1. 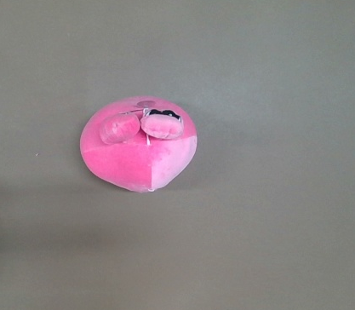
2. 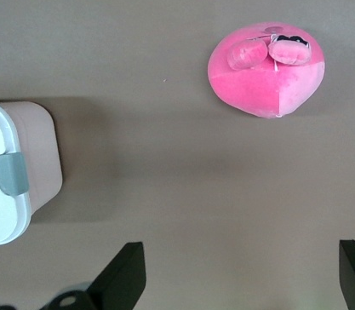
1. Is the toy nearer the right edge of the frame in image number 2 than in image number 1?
yes
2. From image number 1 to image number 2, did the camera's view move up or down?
down
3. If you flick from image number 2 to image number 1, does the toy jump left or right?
left
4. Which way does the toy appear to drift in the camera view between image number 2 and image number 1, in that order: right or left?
left
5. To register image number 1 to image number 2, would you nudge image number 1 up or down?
up
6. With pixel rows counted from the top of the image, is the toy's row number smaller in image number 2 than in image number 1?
yes
